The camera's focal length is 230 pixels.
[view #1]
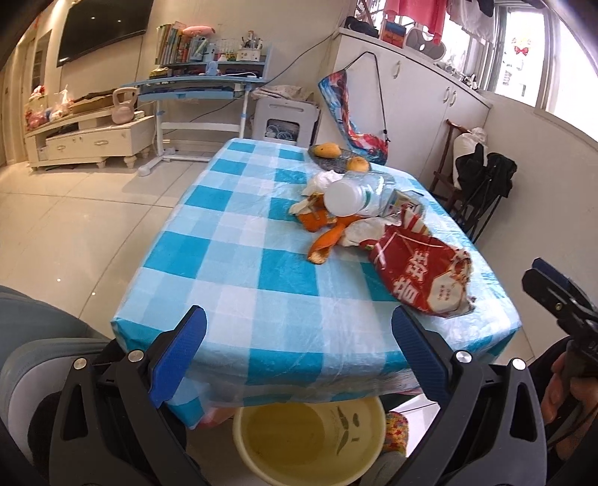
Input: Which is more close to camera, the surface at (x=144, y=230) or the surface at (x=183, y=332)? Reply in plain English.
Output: Weighing the surface at (x=144, y=230) against the surface at (x=183, y=332) for camera distance, the nearer is the surface at (x=183, y=332).
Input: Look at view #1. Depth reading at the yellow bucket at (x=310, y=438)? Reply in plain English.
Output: The estimated depth of the yellow bucket at (x=310, y=438) from the camera is 36 cm.
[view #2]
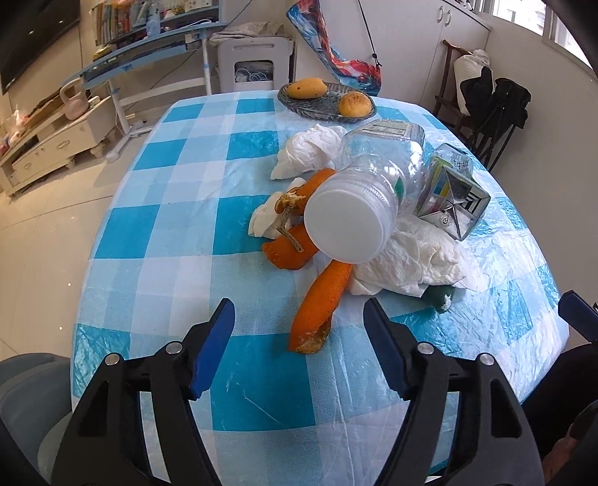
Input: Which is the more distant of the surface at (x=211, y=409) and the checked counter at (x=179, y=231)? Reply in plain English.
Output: Measured from the camera, the farther of the surface at (x=211, y=409) and the checked counter at (x=179, y=231) is the checked counter at (x=179, y=231).
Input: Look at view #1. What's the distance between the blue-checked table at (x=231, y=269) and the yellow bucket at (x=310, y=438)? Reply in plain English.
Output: Going straight from the blue-checked table at (x=231, y=269) to the yellow bucket at (x=310, y=438) covers 43 cm.
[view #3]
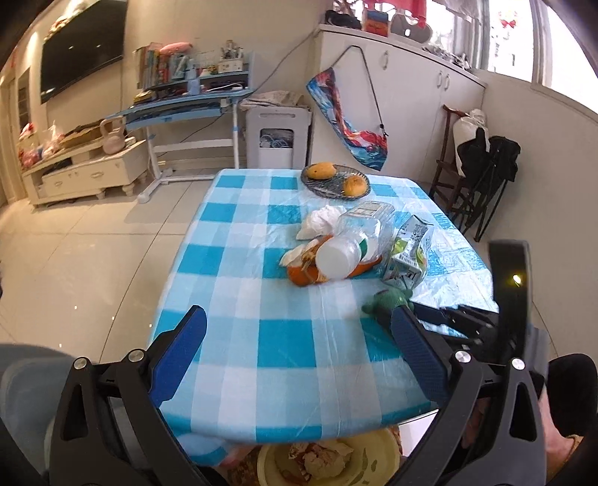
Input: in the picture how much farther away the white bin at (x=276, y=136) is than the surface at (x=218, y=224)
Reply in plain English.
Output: The difference in camera distance, the white bin at (x=276, y=136) minus the surface at (x=218, y=224), is 88 cm.
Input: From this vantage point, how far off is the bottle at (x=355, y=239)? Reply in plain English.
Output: From where the picture was taken, the bottle at (x=355, y=239) is about 23 cm away.
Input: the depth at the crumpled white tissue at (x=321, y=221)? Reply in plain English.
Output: From the look of it, the crumpled white tissue at (x=321, y=221) is 33 cm from the camera.
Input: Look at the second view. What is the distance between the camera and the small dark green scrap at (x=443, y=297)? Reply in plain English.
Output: In camera coordinates, the small dark green scrap at (x=443, y=297) has a depth of 12 cm.
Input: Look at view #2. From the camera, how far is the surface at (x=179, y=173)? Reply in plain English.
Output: The distance from the camera to the surface at (x=179, y=173) comes out to 20 cm.
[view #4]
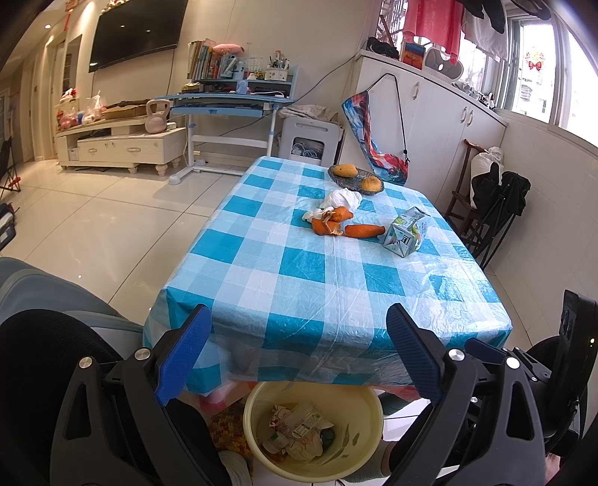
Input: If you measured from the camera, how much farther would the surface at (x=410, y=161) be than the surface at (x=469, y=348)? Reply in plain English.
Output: Measured from the camera, the surface at (x=410, y=161) sits behind the surface at (x=469, y=348) by 114 cm.
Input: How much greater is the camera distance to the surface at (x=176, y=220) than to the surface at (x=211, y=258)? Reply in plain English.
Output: Along the viewing axis, the surface at (x=176, y=220) lies beyond the surface at (x=211, y=258) by 77 cm.
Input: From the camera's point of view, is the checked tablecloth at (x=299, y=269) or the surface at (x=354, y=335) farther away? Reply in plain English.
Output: As for the surface at (x=354, y=335) and the checked tablecloth at (x=299, y=269), the farther away is the checked tablecloth at (x=299, y=269).
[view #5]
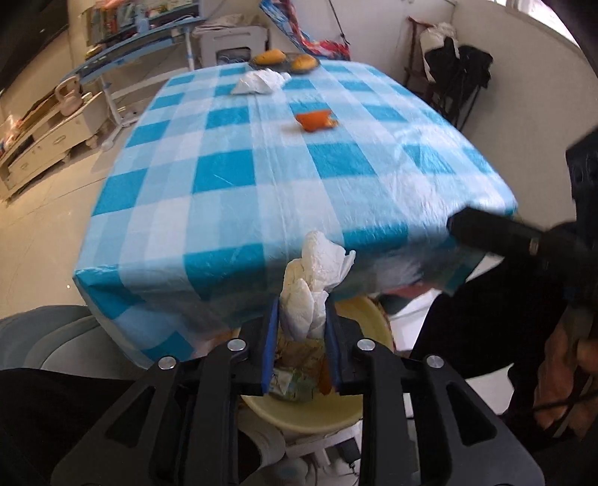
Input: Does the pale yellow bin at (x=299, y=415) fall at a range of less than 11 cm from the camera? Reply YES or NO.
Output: NO
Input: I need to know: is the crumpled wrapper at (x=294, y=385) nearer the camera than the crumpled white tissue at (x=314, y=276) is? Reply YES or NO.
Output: NO
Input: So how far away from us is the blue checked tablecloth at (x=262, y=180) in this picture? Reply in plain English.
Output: The blue checked tablecloth at (x=262, y=180) has a depth from the camera of 18 cm.
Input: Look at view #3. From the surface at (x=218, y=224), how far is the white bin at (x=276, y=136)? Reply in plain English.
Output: The distance of the surface at (x=218, y=224) from the white bin at (x=276, y=136) is about 106 cm.
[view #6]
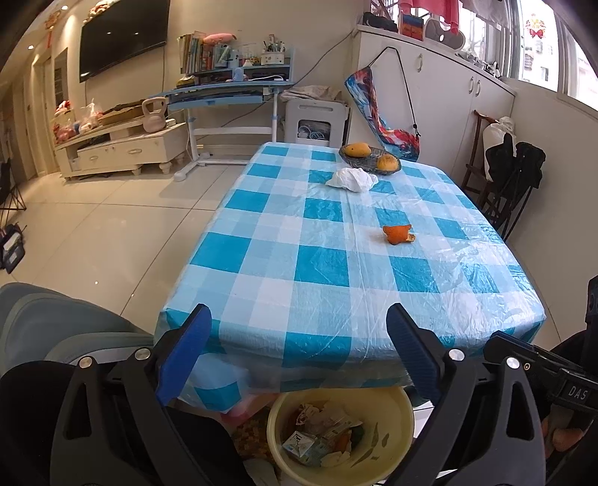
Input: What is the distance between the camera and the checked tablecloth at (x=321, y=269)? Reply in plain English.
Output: Along the camera's viewing axis, the checked tablecloth at (x=321, y=269) is 24 cm out.
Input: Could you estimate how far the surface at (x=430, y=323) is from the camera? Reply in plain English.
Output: Seen from the camera, the surface at (x=430, y=323) lies at a depth of 19 cm.
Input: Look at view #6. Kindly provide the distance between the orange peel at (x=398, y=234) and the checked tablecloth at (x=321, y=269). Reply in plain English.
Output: The actual distance between the orange peel at (x=398, y=234) and the checked tablecloth at (x=321, y=269) is close to 12 cm.
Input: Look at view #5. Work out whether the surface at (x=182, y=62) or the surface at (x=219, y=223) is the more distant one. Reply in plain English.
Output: From the camera's viewpoint, the farther of the surface at (x=182, y=62) and the surface at (x=219, y=223) is the surface at (x=182, y=62).
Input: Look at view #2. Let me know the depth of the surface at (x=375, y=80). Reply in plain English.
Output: The distance between the lens and the surface at (x=375, y=80) is 94 cm.
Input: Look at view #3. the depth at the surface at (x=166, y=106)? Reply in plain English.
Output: The camera is separated from the surface at (x=166, y=106) by 91 cm.
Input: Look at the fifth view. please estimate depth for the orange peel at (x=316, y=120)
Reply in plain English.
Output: The depth of the orange peel at (x=316, y=120) is 22 cm.
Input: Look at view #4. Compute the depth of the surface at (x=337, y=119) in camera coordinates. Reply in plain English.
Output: From where the picture was taken, the surface at (x=337, y=119) is about 135 cm away.
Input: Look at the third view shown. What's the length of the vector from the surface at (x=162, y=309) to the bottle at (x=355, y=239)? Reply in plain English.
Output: The Euclidean distance from the surface at (x=162, y=309) to the bottle at (x=355, y=239) measures 23 cm.
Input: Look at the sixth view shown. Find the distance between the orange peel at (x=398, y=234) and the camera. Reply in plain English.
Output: The orange peel at (x=398, y=234) lies at roughly 27 cm from the camera.
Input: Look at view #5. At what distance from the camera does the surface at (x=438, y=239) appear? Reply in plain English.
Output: The image puts the surface at (x=438, y=239) at a depth of 18 cm.
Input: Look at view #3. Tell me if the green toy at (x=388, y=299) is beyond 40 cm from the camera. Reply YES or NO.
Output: NO
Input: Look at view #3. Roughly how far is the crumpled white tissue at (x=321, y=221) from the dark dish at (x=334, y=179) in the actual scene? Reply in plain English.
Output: The direct distance between the crumpled white tissue at (x=321, y=221) and the dark dish at (x=334, y=179) works out to 20 cm.
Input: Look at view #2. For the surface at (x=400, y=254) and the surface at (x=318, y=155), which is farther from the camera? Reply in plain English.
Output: Between the surface at (x=400, y=254) and the surface at (x=318, y=155), the one lying at greater depth is the surface at (x=318, y=155).
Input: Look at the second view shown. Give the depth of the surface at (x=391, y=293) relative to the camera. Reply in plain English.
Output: The z-distance from the camera to the surface at (x=391, y=293) is 14 cm.
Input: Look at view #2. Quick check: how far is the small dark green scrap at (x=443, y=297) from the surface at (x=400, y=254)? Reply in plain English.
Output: The small dark green scrap at (x=443, y=297) and the surface at (x=400, y=254) are 4 cm apart.
